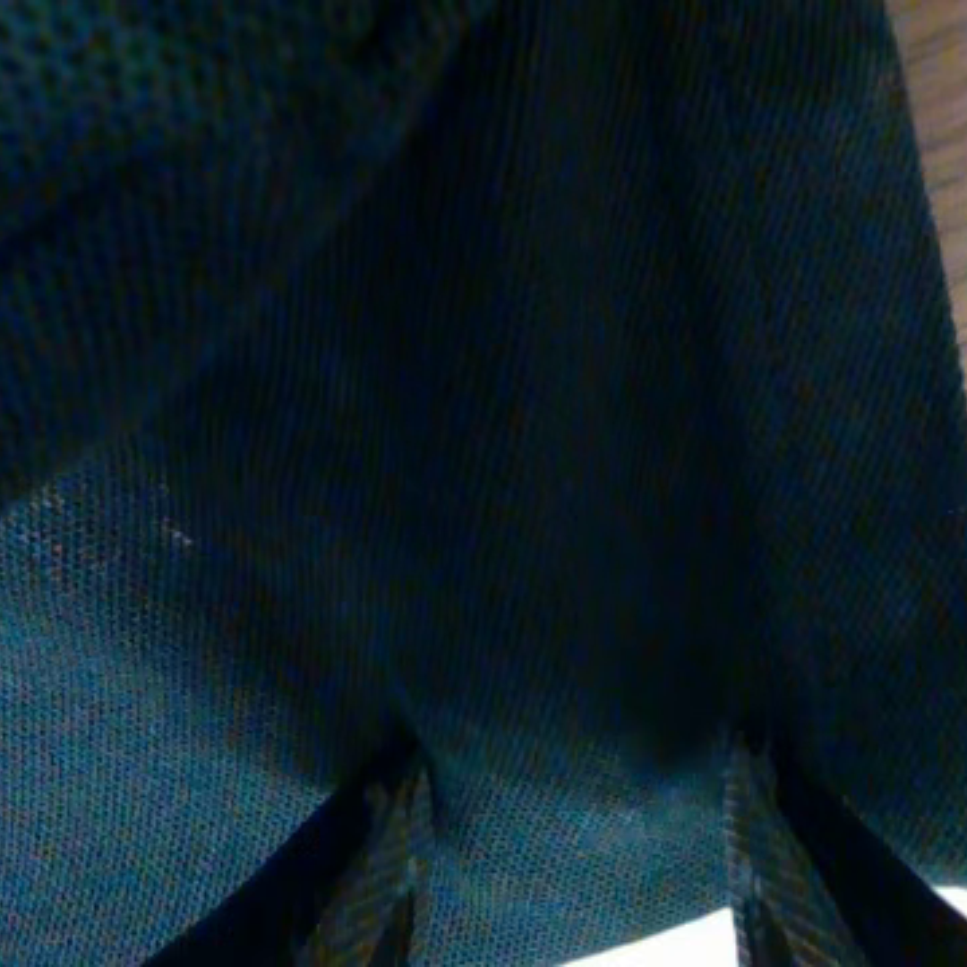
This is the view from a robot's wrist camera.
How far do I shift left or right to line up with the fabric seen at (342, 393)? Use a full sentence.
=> The sideways correction needed to align the end effector with the fabric seen at (342, 393) is 20 mm left.
